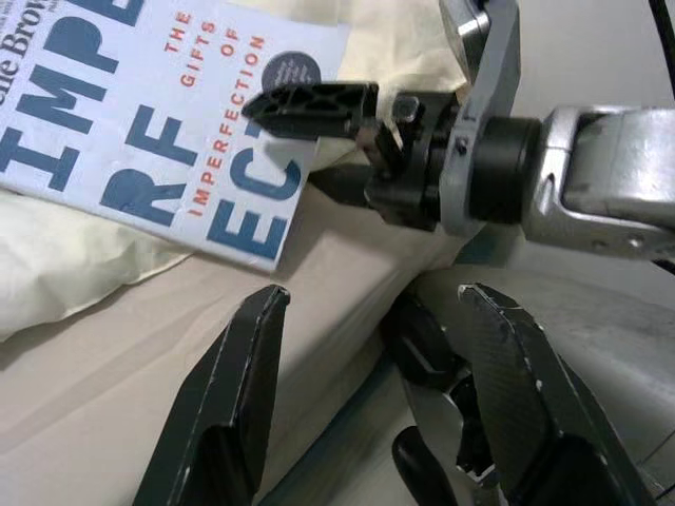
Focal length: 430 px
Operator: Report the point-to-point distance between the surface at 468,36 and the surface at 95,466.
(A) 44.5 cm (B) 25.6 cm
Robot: (B) 25.6 cm
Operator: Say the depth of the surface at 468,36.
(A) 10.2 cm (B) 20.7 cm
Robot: (B) 20.7 cm
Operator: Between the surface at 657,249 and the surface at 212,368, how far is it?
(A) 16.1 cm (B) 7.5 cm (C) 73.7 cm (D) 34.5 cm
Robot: (A) 16.1 cm
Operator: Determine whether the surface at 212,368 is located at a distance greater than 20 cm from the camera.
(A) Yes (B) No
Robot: (B) No
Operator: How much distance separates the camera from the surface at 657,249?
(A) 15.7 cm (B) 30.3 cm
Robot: (A) 15.7 cm
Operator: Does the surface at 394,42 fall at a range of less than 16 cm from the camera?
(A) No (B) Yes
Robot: (A) No
